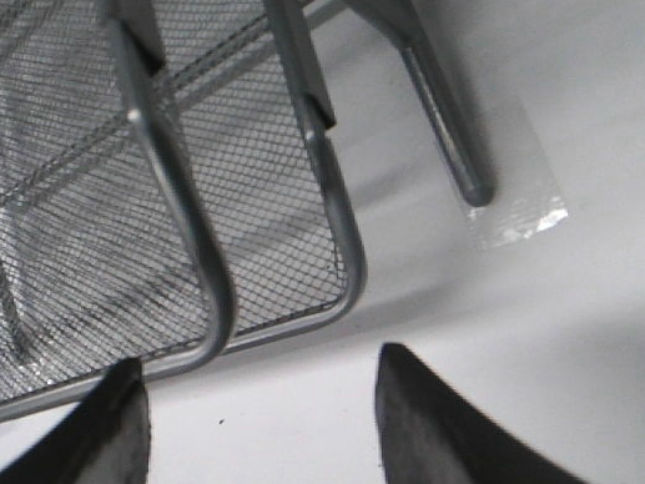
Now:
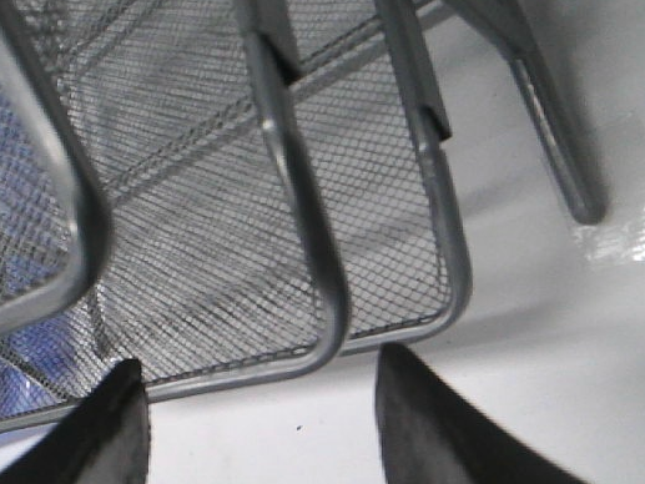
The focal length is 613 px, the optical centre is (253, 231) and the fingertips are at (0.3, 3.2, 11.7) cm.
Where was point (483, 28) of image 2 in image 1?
[372, 17]
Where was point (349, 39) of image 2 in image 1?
[240, 38]
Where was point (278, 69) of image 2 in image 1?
[142, 57]
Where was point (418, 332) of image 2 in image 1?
[319, 318]
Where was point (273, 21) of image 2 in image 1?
[134, 9]
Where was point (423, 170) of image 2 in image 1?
[311, 157]
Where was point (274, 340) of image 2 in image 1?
[169, 336]
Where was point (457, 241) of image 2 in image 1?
[349, 226]
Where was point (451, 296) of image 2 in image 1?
[347, 281]
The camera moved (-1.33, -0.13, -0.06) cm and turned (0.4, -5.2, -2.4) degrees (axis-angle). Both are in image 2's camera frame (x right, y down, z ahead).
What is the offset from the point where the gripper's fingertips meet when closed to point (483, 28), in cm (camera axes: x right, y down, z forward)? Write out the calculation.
Same point in image 1: (372, 17)
Lens distortion: small
Corrected for the turn = (372, 17) rotated by (-0.4, 5.2, 2.4) degrees = (440, 23)
Disparity in x = 440 - 483 = -43 px
Pixels from centre = 440 - 253 = 187 px
Depth = (focal length * move right - pixels from centre * move ahead) / disparity = (613 * (-1.33) - 187 * (-0.06)) / (-43) = (-815.29 - (-11.22)) / (-43) = -804.07 / (-43) = 18.7 cm
Right of the camera = (x - centre x) * depth / focal length = (483 - 253) * 18.7 / 613 = 7.0 cm
Down from the camera = (y - centre y) * depth / focal length = (28 - 231) * 18.7 / 613 = -6.2 cm
From the fingertips = (right, down, depth) - fingertips = (7.0, -6.2, 18.7) - (0.3, 3.2, 11.7) = (6.7, -9.4, 7.0) cm
Is that point where the fingertips would close? no
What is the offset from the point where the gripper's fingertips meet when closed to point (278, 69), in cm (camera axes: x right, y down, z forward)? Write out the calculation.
Same point in image 1: (142, 57)
Lens distortion: small
Corrected for the turn = (142, 57) rotated by (-0.4, 5.2, 2.4) degrees = (206, 60)
Disparity in x = 206 - 278 = -72 px
Pixels from centre = 206 - 253 = -47 px
Depth = (focal length * move right - pixels from centre * move ahead) / disparity = (613 * (-1.33) - (-47) * (-0.06)) / (-72) = (-815.29 - 2.82) / (-72) = -818.11 / (-72) = 11.4 cm
Right of the camera = (x - centre x) * depth / focal length = (278 - 253) * 11.4 / 613 = 0.5 cm
Down from the camera = (y - centre y) * depth / focal length = (69 - 231) * 11.4 / 613 = -3.0 cm
From the fingertips = (right, down, depth) - fingertips = (0.5, -3.0, 11.4) - (0.3, 3.2, 11.7) = (0.2, -6.2, -0.3) cm
Is that point where the fingertips would close? no
